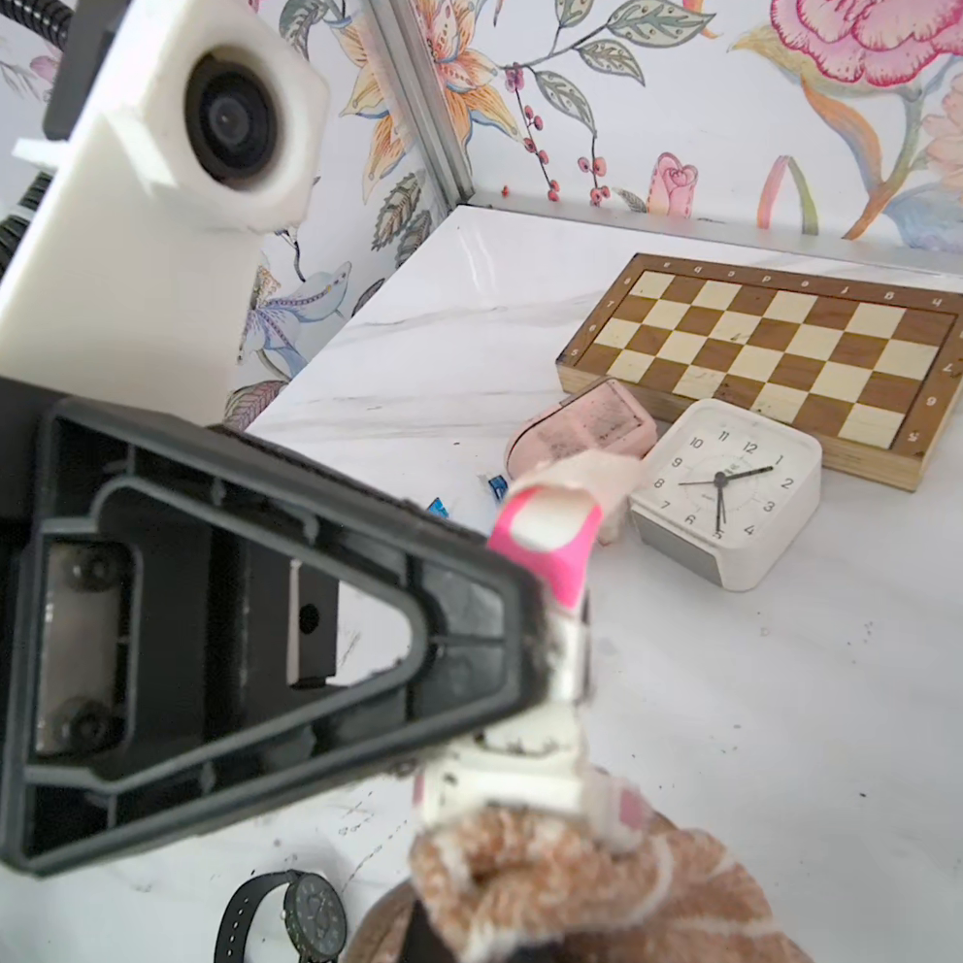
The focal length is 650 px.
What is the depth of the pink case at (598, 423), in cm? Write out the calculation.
Actual span ≈ 8.7 cm
Edges: (512, 441), (649, 414)
Apparent span = √((649 − 512)² + (441 − 414)²) = 140 px
Depth = focal length × actual span ÷ apparent span = 650 × 8.7 ÷ 140 = 40.4 cm
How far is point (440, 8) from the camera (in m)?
0.636
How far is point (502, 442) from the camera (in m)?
0.504
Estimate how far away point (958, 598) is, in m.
0.329
